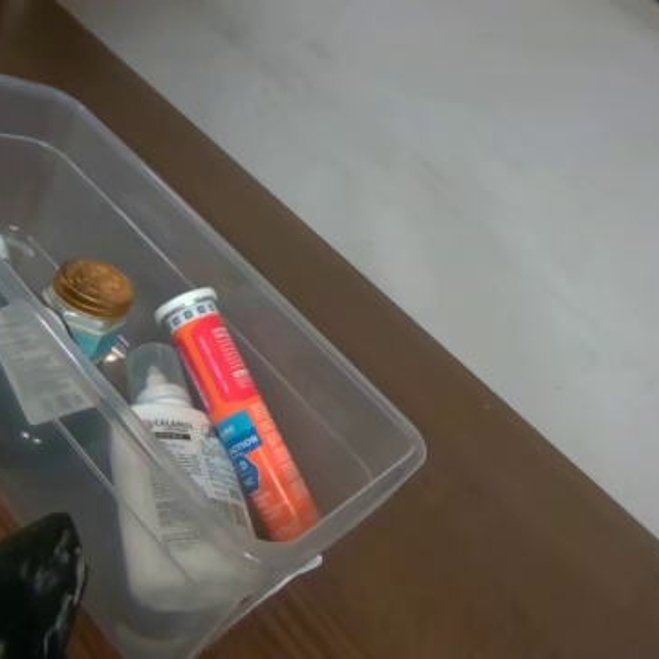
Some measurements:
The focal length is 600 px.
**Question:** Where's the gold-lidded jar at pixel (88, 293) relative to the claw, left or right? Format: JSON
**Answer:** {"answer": "left"}

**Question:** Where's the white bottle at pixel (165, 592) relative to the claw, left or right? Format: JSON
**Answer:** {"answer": "left"}

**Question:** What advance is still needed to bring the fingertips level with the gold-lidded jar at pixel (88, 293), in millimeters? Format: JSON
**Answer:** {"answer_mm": 220}

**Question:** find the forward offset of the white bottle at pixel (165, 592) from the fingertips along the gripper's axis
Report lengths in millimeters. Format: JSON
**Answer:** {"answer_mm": 93}

